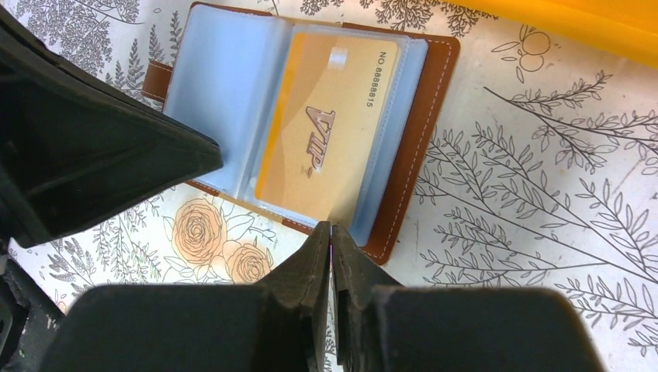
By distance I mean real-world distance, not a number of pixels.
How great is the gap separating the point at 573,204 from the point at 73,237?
0.302 meters

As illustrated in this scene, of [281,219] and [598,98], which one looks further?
[281,219]

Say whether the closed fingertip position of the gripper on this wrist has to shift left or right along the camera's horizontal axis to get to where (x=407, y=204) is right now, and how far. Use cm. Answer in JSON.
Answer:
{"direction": "right", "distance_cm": 3.5}

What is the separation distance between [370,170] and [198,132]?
9.1cm

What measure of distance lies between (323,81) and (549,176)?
0.105m

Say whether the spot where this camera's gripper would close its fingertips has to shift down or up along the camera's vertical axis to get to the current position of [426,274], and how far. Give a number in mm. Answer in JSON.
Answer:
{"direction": "down", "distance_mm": 19}

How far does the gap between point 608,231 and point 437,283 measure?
6.7 cm

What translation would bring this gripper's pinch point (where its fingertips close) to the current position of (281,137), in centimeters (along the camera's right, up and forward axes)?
(-2.4, 4.4, 1.6)

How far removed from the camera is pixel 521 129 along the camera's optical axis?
13.7 cm

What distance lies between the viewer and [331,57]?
15.7 cm

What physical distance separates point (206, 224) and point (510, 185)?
15.9 cm

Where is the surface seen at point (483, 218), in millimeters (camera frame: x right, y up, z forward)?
(63, -12, 141)

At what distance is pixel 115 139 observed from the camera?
0.138 meters

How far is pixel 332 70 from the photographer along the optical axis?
0.513 ft

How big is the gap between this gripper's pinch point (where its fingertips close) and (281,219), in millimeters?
37

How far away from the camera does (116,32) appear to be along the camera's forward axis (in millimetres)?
232

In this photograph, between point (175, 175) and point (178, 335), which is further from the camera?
point (175, 175)

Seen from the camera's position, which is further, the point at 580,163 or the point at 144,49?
the point at 144,49

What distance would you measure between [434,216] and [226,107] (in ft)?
0.388

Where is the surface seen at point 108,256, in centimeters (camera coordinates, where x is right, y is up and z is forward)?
(-15.1, -4.5, 22.4)

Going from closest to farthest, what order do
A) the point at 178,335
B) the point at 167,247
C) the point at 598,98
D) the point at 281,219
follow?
the point at 178,335
the point at 598,98
the point at 281,219
the point at 167,247

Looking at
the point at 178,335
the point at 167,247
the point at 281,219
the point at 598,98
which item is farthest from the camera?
the point at 167,247

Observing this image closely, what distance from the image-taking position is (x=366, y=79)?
0.150m

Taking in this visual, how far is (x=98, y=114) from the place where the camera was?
0.129 m

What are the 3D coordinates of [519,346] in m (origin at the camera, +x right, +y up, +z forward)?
(0.017, -0.014, 0.030)

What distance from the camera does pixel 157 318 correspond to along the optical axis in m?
0.032

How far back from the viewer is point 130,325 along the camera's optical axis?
0.102ft
